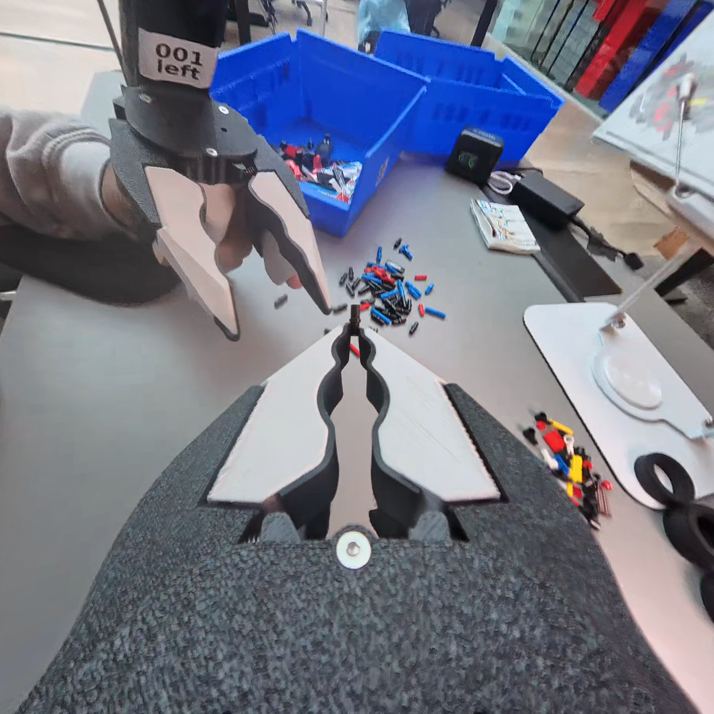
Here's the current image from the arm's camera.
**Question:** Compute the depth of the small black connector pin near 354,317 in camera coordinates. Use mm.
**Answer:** 146 mm or so.

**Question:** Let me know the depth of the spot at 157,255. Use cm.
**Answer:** I'd say 20.1 cm.

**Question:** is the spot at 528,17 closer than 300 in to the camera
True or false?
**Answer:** True

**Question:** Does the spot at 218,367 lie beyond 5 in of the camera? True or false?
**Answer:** True

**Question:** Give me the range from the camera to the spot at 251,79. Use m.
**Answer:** Around 0.384 m.

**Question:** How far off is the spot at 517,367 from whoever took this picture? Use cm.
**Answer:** Somewhere near 31.7 cm.

